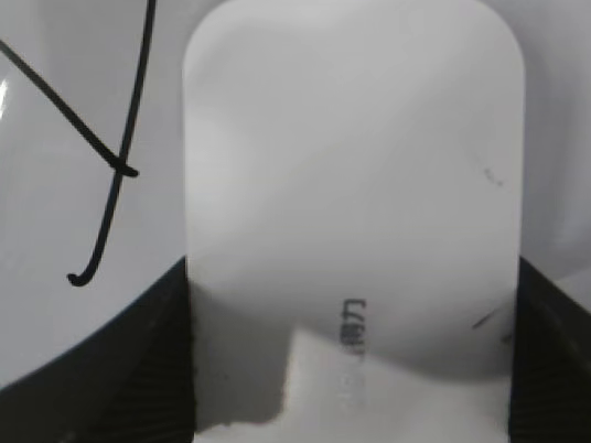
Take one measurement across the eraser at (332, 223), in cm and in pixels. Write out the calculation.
Physical size ≈ 6.1 cm
Opposite edges: (186, 223), (520, 223)
Apparent size = 520 - 186 = 334 px
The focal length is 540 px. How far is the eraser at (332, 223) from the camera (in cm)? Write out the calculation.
Distance from the camera = focal length × physical size / apparent size = 540 × 6.1 / 334 = 9.9 cm
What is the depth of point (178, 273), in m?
0.103
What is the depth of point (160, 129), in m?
0.138
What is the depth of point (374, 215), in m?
0.098
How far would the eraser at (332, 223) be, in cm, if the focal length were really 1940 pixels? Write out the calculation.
Distance from the camera = focal length × physical size / apparent size = 1940 × 6.1 / 334 = 35.4 cm
